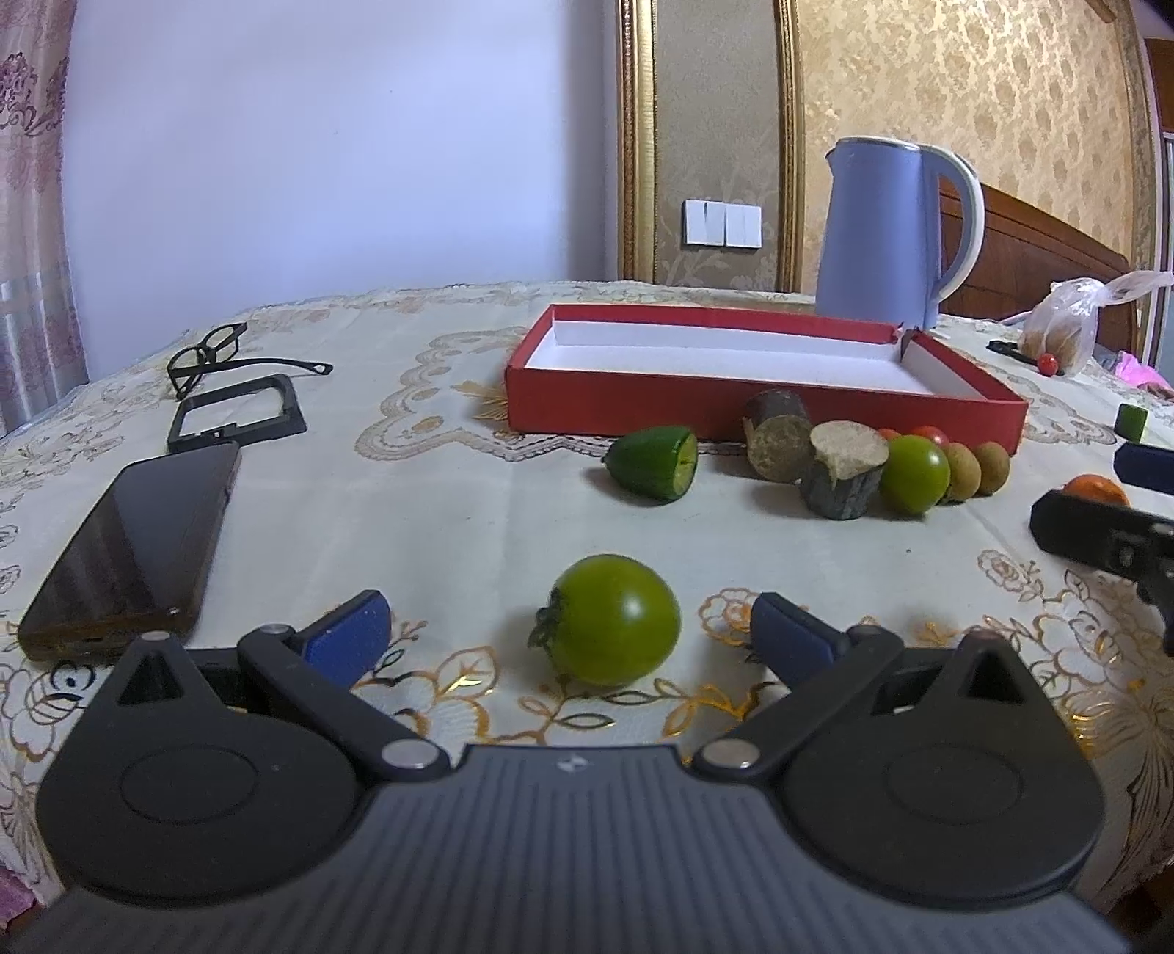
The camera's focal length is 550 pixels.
nearer the camera? the blue kettle @ (882, 240) or the phone @ (132, 571)
Tell me briefly.
Should be the phone.
What's the actual width across the cut green fruit @ (654, 461)? Report lengths in mm. No need to be exact. Tell me briefly.
Approximately 38 mm.
Which is the more distant of the green tomato @ (609, 624) and the cut green fruit @ (654, 461)? Answer in a sentence.
That would be the cut green fruit.
camera to the red box @ (585, 352) distance pls
Report lengths in mm. No need to be exact. Answer in a sentence.
It's roughly 416 mm from the lens.
How far are the red box @ (585, 352) and the cut green fruit @ (654, 461) from each other? Report lengths in mm. No need to be exact. Tell me briefly.
Roughly 222 mm.
Can you estimate how far the green tomato @ (609, 624) is from the phone @ (132, 571)? Report lengths in mm. No need to be exact. Tell me briefly.
approx 171 mm
To pick up the green tomato @ (609, 624), how wide is it across? Report lengths in mm. No need to be exact. Tell me briefly.
Close to 33 mm.
